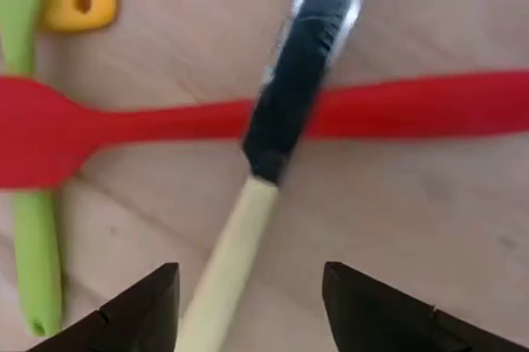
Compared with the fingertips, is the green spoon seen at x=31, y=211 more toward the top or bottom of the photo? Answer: top
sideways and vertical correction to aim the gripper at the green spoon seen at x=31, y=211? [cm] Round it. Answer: 8cm to the left, then 0cm up
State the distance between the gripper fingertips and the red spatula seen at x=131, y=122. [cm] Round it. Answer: approx. 6cm
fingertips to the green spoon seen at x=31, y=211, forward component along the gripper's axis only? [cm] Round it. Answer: approx. 5cm
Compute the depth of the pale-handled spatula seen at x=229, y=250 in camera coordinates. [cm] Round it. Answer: approx. 13cm
